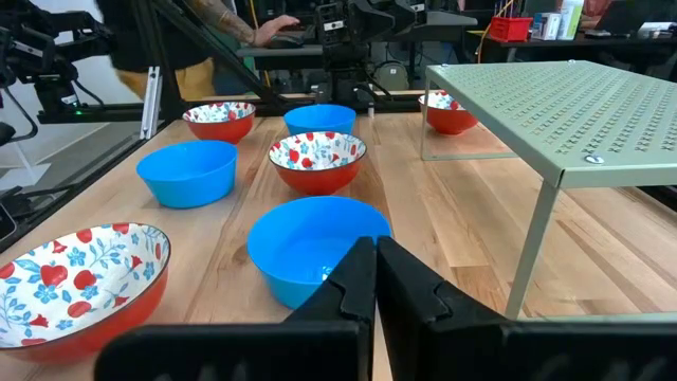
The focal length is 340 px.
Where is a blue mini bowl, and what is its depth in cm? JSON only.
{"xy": [313, 118], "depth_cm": 61.6}
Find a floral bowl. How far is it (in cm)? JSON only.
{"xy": [217, 123], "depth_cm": 53.7}
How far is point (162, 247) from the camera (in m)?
0.271
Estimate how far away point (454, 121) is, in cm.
56.7
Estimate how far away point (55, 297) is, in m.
0.265
